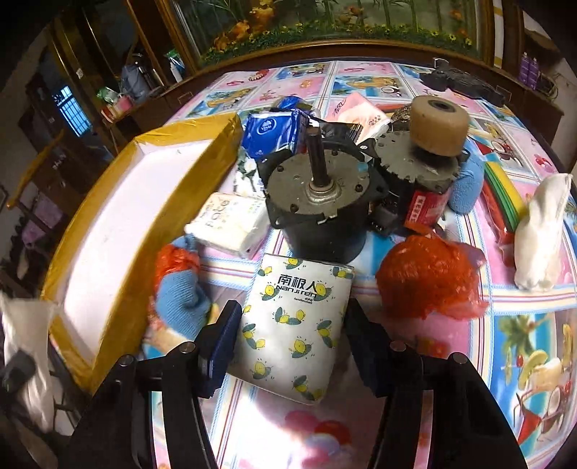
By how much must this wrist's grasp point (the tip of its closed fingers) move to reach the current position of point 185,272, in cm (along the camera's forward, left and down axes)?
(0.7, 7.2, -2.0)

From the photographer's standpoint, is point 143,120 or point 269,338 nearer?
point 269,338

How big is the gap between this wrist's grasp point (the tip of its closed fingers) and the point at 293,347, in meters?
0.034

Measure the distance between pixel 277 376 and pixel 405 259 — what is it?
89 mm

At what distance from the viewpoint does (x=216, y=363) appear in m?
0.075

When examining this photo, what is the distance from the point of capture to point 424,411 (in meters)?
0.085

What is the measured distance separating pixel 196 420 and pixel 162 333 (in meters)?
0.129

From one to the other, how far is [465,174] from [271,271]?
0.461 ft

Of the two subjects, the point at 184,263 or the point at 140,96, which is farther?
the point at 140,96

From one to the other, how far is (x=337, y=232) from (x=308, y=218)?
2.1cm

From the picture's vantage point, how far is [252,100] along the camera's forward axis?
342 millimetres

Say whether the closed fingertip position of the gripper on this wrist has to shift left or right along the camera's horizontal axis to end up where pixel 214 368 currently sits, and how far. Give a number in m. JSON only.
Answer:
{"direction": "left", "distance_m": 0.030}

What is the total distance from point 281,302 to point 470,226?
157 mm

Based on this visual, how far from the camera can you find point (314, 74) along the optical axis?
36.9 centimetres

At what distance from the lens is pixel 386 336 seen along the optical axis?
0.082m

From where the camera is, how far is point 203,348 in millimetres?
78

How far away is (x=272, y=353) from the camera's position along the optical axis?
9.6 centimetres

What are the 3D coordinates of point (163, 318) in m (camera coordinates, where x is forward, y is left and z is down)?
(0.125, 0.085, 0.046)

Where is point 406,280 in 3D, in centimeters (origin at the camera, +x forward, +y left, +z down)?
(10.7, -6.2, 1.7)

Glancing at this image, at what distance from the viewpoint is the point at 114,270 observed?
0.191 metres

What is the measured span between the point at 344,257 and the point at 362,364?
0.073m

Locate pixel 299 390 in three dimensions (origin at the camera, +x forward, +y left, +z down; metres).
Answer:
(0.086, -0.003, 0.065)

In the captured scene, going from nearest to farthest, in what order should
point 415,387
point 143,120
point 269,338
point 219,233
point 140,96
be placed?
point 415,387 → point 269,338 → point 219,233 → point 140,96 → point 143,120

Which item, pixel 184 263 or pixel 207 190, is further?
pixel 207 190

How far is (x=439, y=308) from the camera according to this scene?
0.102 metres

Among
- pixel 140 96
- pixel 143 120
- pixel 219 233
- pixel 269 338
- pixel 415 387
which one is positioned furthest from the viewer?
pixel 143 120

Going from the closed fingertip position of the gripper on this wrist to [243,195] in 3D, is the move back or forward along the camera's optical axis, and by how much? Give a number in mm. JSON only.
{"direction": "forward", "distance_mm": 49}
